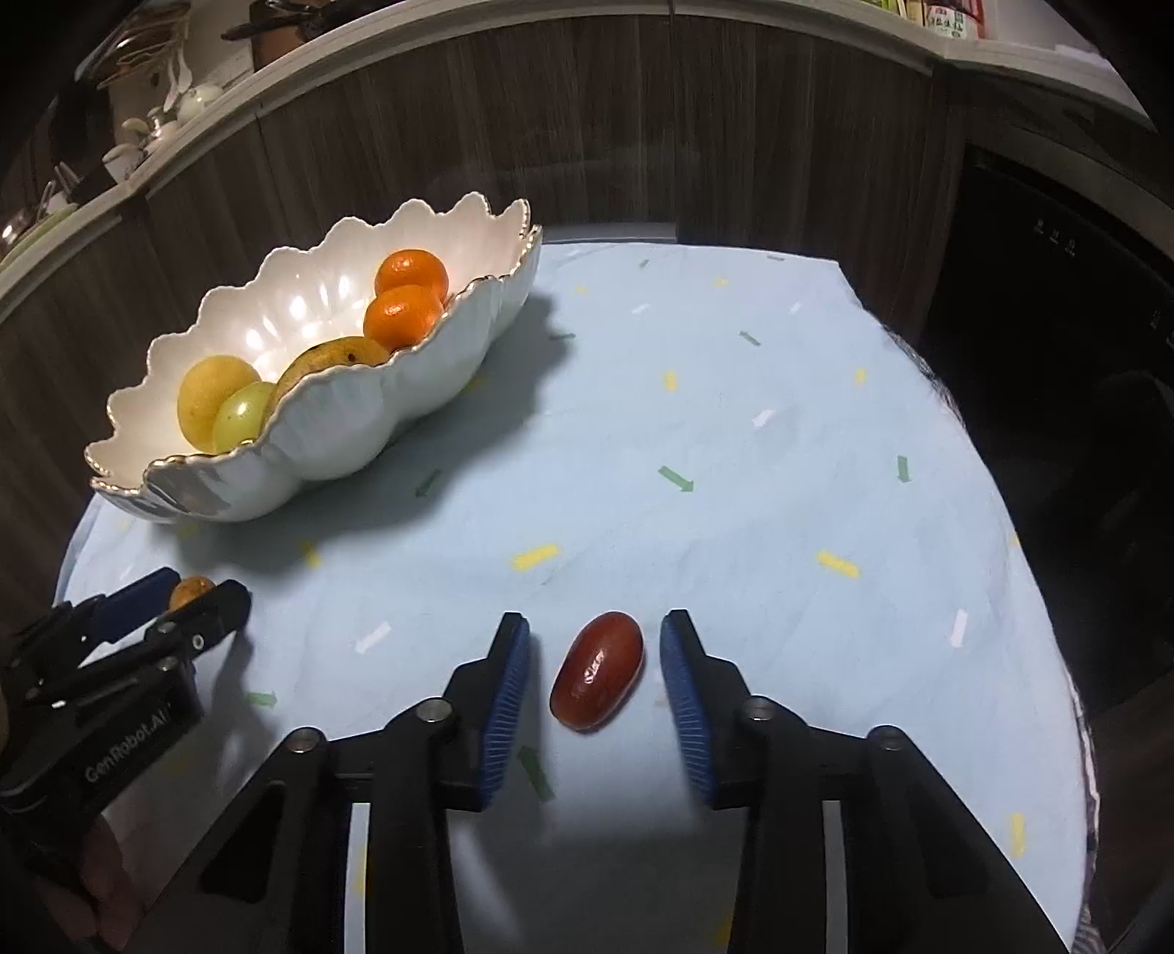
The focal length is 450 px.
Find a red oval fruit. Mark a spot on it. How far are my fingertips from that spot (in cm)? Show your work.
Where the fingertips would meet: pixel (597, 631), depth ≈ 12.9 cm
Red oval fruit: pixel (596, 668), depth ≈ 10.8 cm
Ahead = object depth - fingertip depth = 10.8 - 12.9 = -2.1 cm
Right of the fingertips ≈ 0.0 cm
Down from the fingertips ≈ 0.4 cm
Straight-line distance = √(ahead² + right² + down²) = √((-2.1)² + 0.0² + 0.4²) = 2.1 cm
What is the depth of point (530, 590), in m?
0.139
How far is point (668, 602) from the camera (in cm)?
13.1
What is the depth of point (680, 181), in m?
0.460
